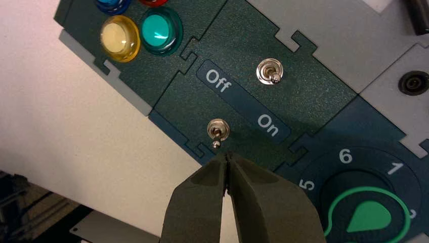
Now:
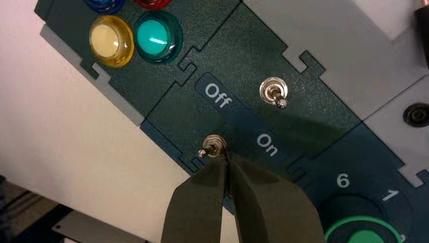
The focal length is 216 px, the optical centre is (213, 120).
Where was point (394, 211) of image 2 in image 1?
[401, 185]
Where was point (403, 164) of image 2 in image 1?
[405, 135]
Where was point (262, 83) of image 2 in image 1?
[258, 65]
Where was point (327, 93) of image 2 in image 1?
[321, 69]
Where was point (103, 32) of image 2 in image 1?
[112, 30]
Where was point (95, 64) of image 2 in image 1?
[106, 61]
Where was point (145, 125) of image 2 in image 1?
[153, 115]
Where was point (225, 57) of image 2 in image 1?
[222, 44]
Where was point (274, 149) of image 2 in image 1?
[275, 128]
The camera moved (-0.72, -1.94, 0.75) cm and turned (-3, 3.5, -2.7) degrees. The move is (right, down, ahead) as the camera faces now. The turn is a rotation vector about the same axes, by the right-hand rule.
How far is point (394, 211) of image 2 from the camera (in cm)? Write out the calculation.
Match in image 1: (401, 185)
Lens distortion: small
Without the rotation = (401, 185) rotated by (3, -3.5, 2.7) degrees = (374, 178)
Disparity in y = 178 − 211 = -33 px
Pixels from centre = 178 − 120 = 58 px
Depth = (focal length × move down − pixels from centre × move ahead) / disparity = (216 × (-1.94) − 58 × 0.75) / (-33) = (-419.04 − 43.5) / (-33) = -462.54 / (-33) = 14.0 cm
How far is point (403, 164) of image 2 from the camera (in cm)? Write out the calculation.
Match in image 1: (405, 135)
Lens distortion: small
Without the rotation = (405, 135) rotated by (3, -3.5, 2.7) degrees = (381, 131)
Disparity in y = 131 − 164 = -33 px
Pixels from centre = 131 − 120 = 11 px
Depth = (focal length × move down − pixels from centre × move ahead) / disparity = (216 × (-1.94) − 11 × 0.75) / (-33) = (-419.04 − 8.25) / (-33) = -427.29 / (-33) = 12.9 cm
